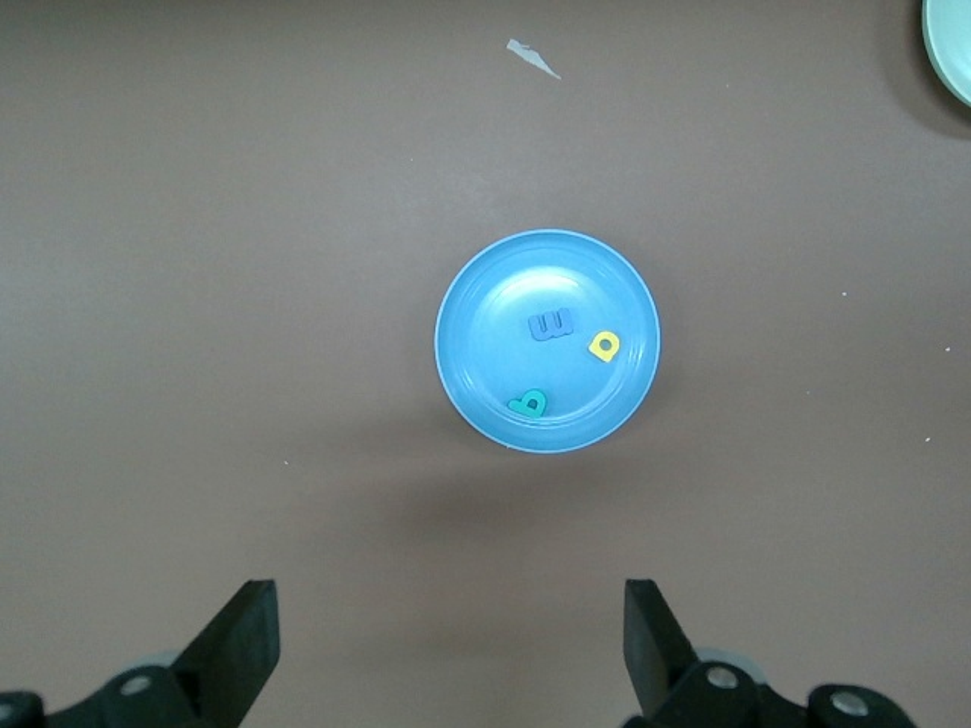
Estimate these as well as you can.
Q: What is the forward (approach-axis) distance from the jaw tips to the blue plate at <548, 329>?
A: 0.375 m
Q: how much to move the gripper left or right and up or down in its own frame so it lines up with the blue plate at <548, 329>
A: right: 0.062 m and up: 0.066 m
